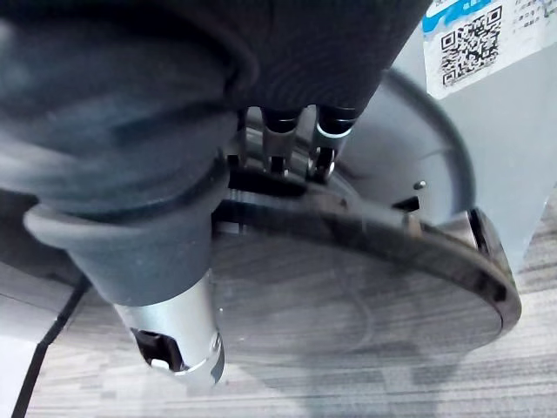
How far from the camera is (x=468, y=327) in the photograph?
0.197 metres

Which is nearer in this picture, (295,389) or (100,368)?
(295,389)

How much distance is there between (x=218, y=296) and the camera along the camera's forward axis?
0.154 m

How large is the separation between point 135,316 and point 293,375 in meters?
0.606

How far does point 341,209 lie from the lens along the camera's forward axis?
0.331 ft

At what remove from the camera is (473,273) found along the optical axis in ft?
0.441

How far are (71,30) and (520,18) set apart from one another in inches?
7.20

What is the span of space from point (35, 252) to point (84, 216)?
9.3 cm

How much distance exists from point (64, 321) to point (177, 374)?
15.2cm

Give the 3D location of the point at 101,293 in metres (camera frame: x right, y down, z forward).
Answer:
(-0.046, 0.020, 0.071)

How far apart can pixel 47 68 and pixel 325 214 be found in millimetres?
83

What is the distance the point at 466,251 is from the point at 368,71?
0.329 ft

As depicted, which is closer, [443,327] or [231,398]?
[443,327]

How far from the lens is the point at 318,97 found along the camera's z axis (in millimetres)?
69

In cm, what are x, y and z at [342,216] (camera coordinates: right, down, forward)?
(2.7, -0.1, 10.0)

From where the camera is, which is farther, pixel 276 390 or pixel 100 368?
pixel 100 368

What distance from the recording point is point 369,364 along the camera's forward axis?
52.1 cm

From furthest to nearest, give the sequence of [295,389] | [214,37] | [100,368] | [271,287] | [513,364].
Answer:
[100,368], [295,389], [513,364], [271,287], [214,37]

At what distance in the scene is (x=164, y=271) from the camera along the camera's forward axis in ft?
0.222

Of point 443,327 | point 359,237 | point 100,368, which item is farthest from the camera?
point 100,368

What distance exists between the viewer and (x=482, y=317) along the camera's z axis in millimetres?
173

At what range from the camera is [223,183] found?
0.230ft

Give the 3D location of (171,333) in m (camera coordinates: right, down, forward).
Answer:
(-0.030, 0.034, 0.079)
